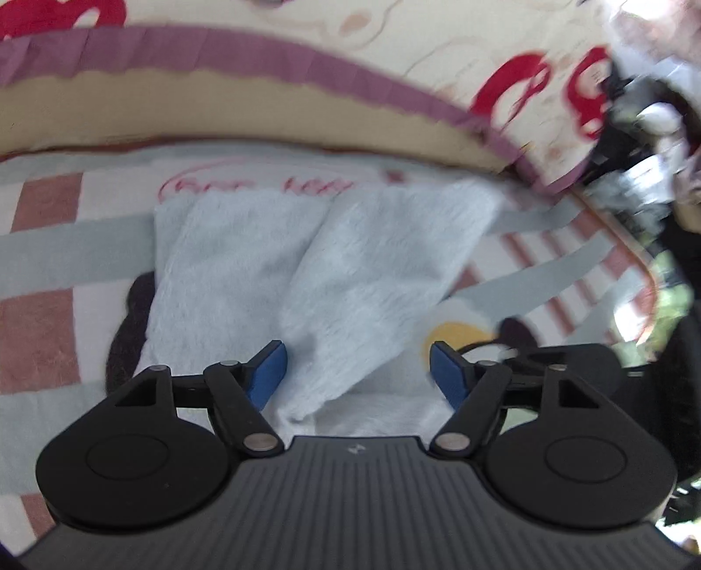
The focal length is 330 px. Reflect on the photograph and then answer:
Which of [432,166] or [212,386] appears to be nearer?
[212,386]

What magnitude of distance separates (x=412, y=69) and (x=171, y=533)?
0.480m

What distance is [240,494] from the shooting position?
46mm

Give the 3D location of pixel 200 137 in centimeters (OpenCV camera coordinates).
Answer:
(-15.8, -15.1, 29.3)

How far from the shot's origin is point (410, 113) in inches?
17.53

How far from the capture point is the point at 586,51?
1.314ft

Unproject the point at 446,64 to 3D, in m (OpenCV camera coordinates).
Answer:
(0.133, -0.310, 0.378)

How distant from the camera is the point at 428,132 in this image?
49.5cm

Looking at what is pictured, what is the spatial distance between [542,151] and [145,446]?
2.752 ft

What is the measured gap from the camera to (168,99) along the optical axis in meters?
0.269

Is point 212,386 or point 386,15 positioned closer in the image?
point 212,386

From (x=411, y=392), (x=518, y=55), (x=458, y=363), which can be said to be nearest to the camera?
(x=458, y=363)

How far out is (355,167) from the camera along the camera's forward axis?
1.281 feet

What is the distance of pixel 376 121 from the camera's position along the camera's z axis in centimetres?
43.5

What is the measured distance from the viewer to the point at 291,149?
0.350m

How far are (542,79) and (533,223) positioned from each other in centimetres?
31.1

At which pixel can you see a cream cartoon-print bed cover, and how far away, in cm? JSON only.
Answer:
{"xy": [263, 57], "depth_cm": 28.0}

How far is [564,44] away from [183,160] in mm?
634
